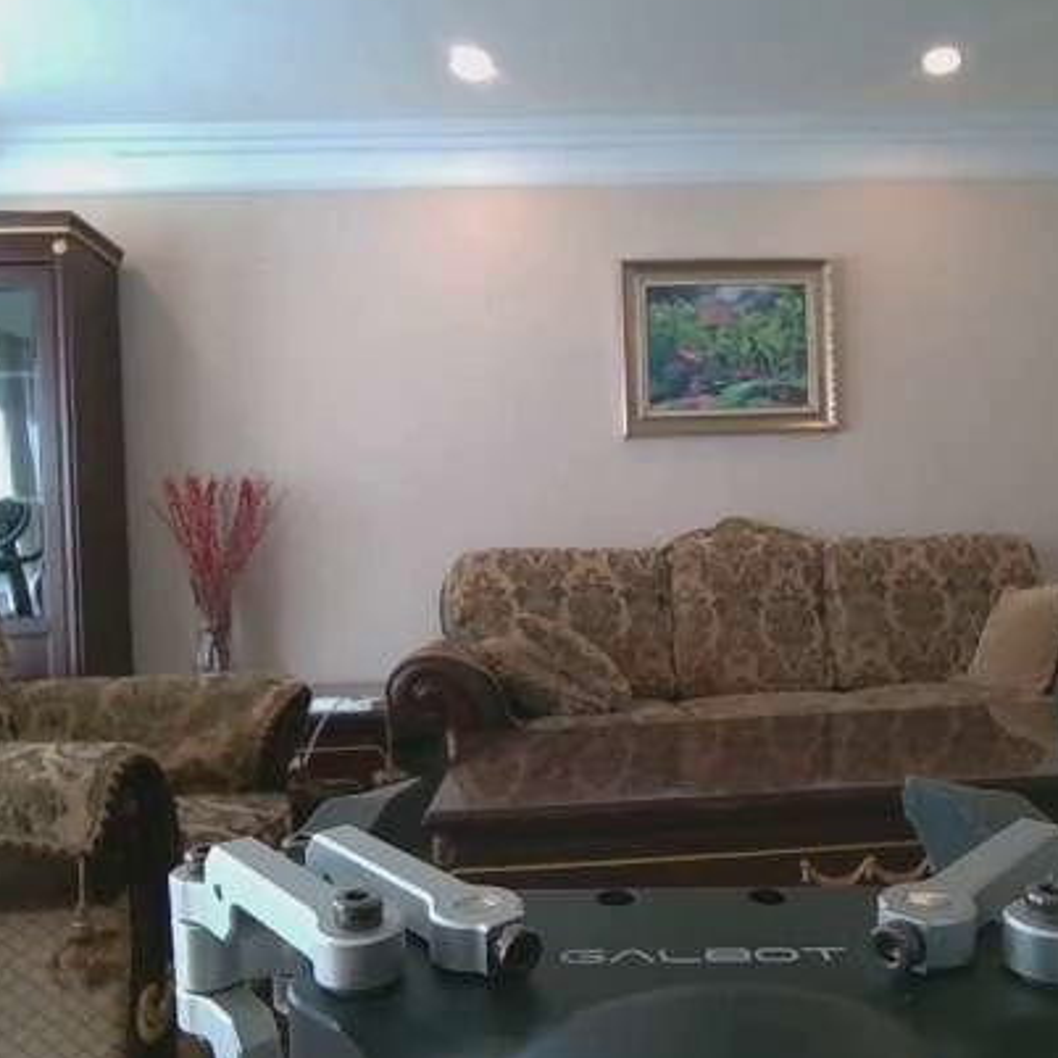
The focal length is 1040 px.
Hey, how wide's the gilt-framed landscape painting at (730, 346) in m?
0.75

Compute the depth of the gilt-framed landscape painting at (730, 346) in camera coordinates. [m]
3.71

